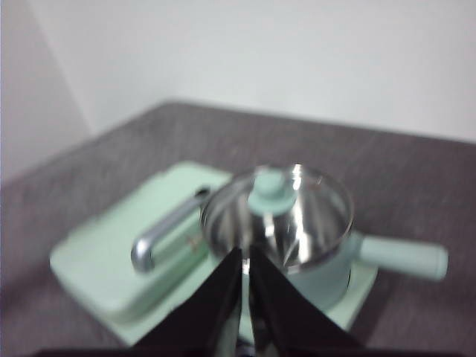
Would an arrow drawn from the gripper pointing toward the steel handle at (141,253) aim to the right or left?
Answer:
left
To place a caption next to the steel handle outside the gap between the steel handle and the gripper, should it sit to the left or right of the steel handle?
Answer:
left
